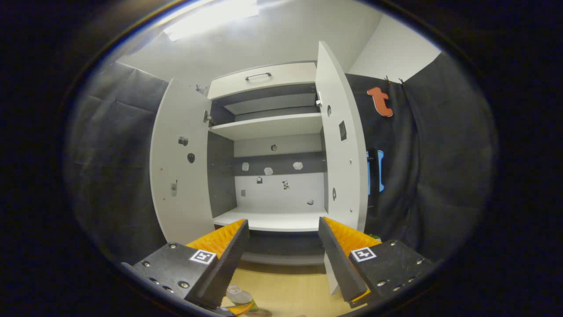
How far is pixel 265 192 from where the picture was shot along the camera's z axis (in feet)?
2.489

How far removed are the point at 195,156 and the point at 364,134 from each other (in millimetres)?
908

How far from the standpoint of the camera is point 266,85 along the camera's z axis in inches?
19.25

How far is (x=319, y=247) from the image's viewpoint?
61.4 cm

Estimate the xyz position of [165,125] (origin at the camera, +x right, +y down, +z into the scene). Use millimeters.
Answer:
(-332, -117, 285)

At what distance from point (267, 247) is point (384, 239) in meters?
0.888

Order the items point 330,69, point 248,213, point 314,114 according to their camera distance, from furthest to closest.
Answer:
1. point 248,213
2. point 314,114
3. point 330,69

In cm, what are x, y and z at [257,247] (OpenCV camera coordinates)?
(-13.4, 54.0, 64.4)

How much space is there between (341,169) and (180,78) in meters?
2.033

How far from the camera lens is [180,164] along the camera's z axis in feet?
1.172

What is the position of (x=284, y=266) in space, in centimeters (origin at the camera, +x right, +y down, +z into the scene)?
(1.2, 62.6, 54.9)

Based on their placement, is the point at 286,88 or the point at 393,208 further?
the point at 393,208

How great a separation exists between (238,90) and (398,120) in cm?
104.8

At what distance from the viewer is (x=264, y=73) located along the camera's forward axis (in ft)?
1.603

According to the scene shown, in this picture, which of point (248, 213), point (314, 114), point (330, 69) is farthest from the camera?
point (248, 213)

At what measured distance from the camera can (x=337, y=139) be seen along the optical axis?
0.302m

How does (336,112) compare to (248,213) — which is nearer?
(336,112)

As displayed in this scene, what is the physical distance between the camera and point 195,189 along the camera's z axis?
0.415 m

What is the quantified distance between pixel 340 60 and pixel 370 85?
141.9 centimetres

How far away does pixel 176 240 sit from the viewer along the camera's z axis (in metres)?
0.269

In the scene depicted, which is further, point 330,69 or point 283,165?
point 283,165

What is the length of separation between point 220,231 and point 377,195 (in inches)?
37.66

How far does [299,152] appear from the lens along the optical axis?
729mm
